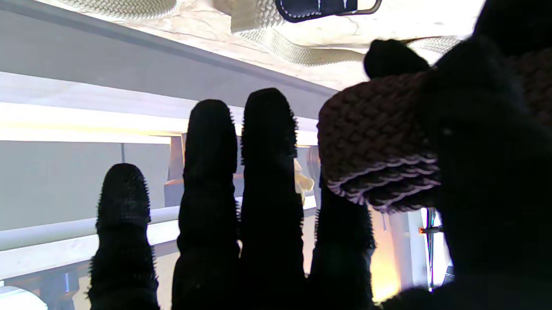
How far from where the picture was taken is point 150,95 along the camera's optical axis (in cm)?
37.3

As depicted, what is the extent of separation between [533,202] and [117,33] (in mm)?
419

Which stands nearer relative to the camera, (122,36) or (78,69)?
(78,69)

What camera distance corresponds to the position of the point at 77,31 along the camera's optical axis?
0.322m

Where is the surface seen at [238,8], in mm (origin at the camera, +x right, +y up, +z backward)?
(-34, 131, -256)

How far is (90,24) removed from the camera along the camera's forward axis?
1.077 ft

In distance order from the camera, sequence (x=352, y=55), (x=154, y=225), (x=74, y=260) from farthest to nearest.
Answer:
(x=352, y=55) → (x=154, y=225) → (x=74, y=260)

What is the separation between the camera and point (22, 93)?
0.272 meters

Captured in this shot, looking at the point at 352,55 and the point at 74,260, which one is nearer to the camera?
the point at 74,260

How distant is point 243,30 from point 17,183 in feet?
0.868

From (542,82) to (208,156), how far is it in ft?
0.342

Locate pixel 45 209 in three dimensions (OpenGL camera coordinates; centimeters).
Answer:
(-23.7, -5.6, -27.0)

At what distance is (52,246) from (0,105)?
0.490ft

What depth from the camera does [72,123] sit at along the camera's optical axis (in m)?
0.300

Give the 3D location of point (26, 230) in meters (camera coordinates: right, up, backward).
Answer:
(-0.245, -0.074, -0.256)

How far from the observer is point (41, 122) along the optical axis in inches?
11.02

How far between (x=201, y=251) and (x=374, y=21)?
0.353 metres

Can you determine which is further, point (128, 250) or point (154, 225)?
point (154, 225)

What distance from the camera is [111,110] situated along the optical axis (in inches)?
13.09

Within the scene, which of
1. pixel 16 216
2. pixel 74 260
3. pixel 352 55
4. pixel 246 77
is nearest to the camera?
pixel 16 216

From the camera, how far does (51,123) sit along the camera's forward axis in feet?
0.940

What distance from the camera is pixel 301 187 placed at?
59.3 cm

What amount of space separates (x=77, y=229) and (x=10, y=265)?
2.42 inches
